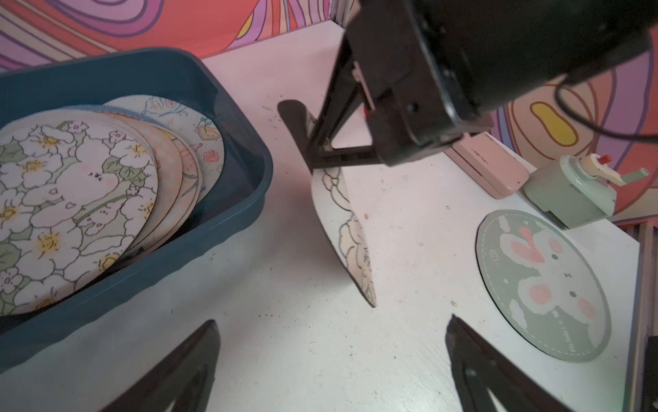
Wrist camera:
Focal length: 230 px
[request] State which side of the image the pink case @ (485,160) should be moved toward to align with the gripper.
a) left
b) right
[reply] a
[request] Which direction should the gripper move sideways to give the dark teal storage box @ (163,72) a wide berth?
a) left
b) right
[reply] b
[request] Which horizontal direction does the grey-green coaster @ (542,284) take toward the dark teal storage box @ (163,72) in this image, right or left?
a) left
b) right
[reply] a
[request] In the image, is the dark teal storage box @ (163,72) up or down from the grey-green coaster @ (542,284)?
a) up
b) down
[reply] a
